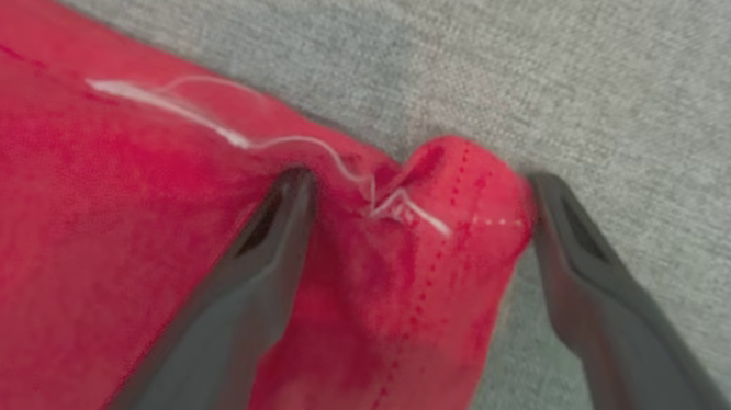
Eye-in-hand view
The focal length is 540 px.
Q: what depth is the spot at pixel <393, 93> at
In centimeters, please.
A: 9.3
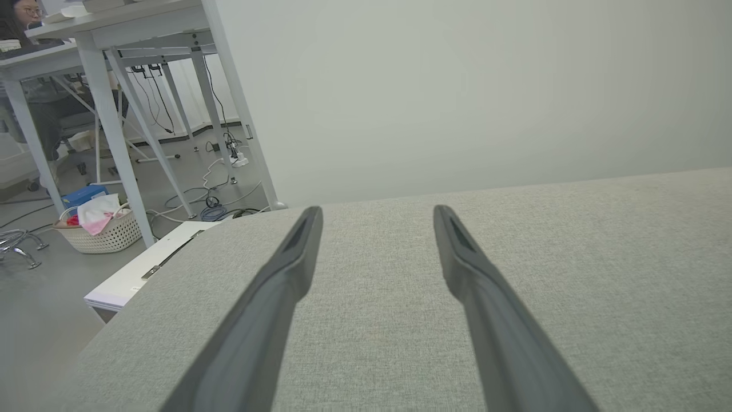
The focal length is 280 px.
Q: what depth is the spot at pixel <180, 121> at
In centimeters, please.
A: 245.0
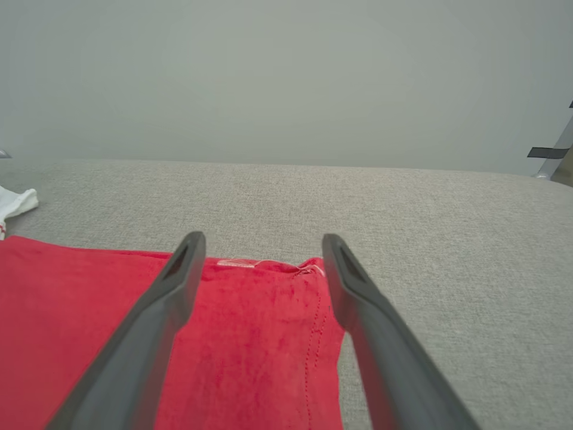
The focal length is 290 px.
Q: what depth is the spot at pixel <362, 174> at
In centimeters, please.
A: 34.6
